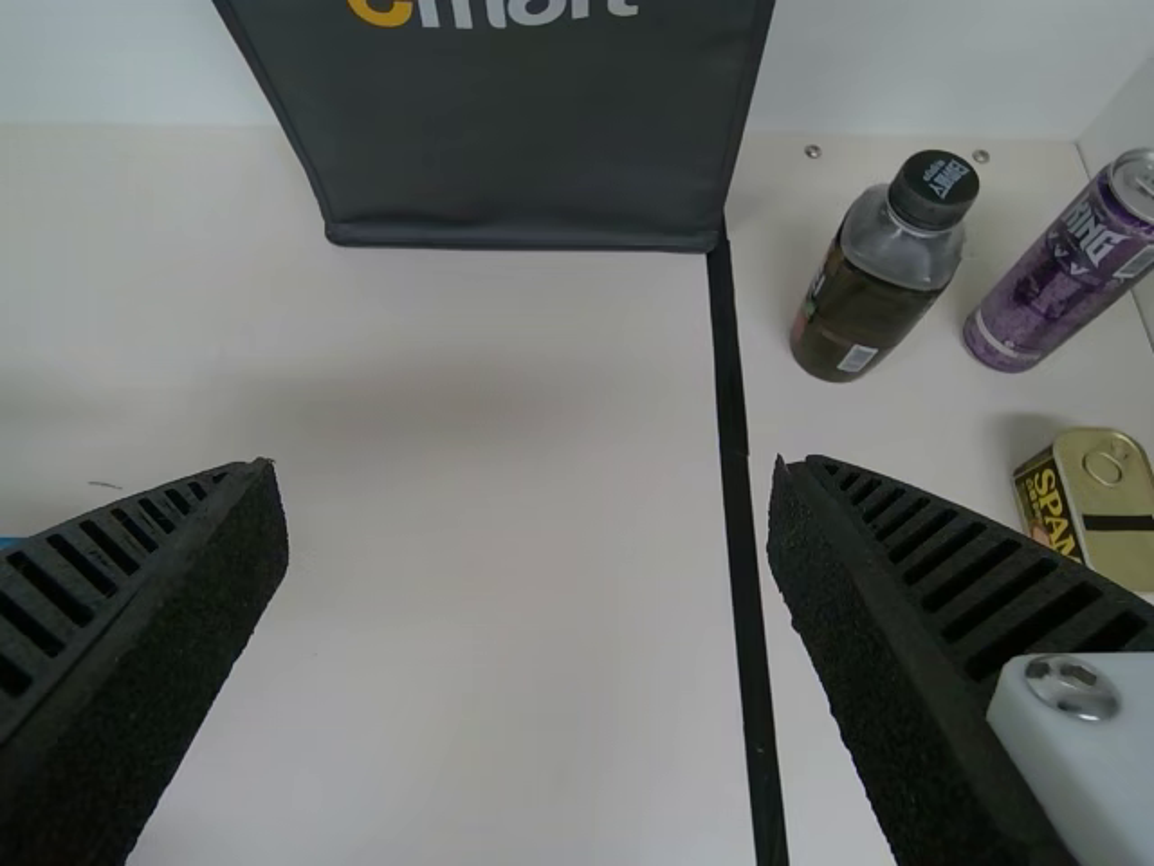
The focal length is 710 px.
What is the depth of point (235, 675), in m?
0.41
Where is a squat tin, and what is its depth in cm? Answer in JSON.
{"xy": [1091, 507], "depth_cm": 41.2}
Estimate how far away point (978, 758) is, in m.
0.06
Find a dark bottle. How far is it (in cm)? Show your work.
Position in the image: (875, 271)
Opposite edges: (834, 240), (940, 293)
Apparent size = √((940 - 834)² + (293 - 240)²) = 119 px
True size ≈ 6.5 cm
Distance = focal length × true size / apparent size = 710 × 6.5 / 119 = 38.8 cm
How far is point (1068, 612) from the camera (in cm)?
7.6
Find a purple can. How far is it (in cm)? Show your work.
Position in the image: (1073, 262)
Opposite edges: (1042, 232), (1115, 300)
Apparent size = √((1115 - 1042)² + (300 - 232)²) = 100 px
True size ≈ 5.7 cm
Distance = focal length × true size / apparent size = 710 × 5.7 / 100 = 40.5 cm
